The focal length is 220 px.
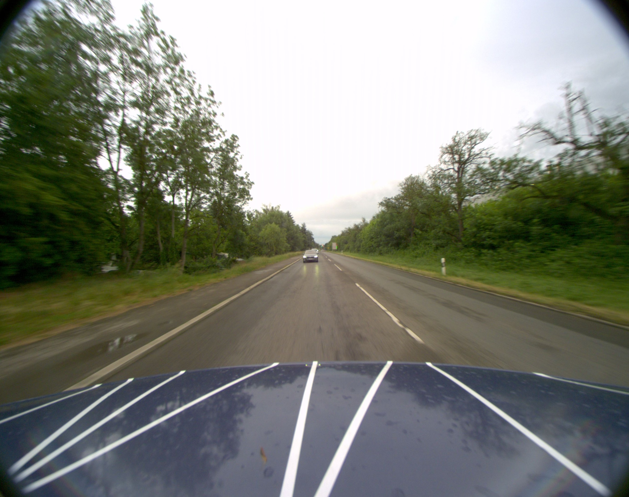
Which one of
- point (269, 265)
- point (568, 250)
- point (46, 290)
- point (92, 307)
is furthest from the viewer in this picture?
point (269, 265)

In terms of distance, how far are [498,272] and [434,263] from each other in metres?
6.99

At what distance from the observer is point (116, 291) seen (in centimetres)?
681

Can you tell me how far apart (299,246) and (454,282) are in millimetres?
52218

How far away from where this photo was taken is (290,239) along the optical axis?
57.8 meters

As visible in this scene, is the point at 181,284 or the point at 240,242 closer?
the point at 181,284

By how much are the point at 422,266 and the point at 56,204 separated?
62.7ft

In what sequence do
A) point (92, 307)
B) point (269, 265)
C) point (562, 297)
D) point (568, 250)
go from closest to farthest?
1. point (92, 307)
2. point (562, 297)
3. point (568, 250)
4. point (269, 265)

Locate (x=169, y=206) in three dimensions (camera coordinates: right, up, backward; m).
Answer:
(-15.24, 4.63, -23.00)

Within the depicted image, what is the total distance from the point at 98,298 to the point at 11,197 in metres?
3.12

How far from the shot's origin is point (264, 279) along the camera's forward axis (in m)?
12.3

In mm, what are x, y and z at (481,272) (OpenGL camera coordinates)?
(9645, -1262, -12830)

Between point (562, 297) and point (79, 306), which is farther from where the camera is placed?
point (562, 297)

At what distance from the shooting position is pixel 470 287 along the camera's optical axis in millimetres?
8805

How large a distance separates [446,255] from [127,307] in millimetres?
21090

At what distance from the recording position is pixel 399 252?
3023cm

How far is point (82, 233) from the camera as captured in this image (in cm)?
700

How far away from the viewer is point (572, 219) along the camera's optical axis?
38.6ft

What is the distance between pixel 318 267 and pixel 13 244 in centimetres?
1578

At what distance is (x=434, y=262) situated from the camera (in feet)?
61.6

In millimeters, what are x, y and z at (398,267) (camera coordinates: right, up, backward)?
(6656, -1348, -17761)

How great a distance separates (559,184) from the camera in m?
9.54

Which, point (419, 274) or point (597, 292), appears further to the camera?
point (419, 274)
